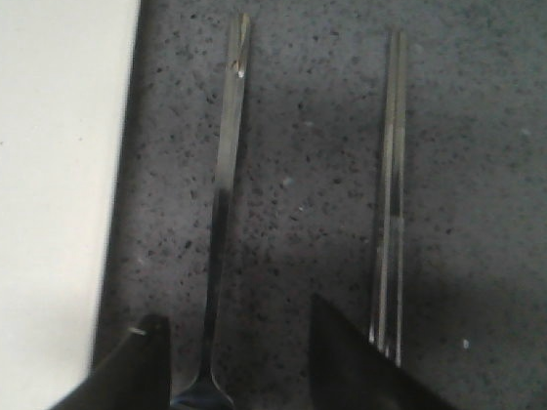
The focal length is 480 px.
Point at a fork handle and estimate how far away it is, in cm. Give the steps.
Location: (239, 26)
Opposite edges: (205, 376), (241, 15)
Span in pixels = sqrt((241 - 205)^2 + (376 - 15)^2) = 363 px
Physical span ≈ 14.0 cm
Depth = focal length * physical span / span in pixels = 480 * 14.0 / 363 = 18.5 cm
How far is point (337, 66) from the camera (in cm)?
19.2
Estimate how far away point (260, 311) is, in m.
0.182
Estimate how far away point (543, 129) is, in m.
0.196
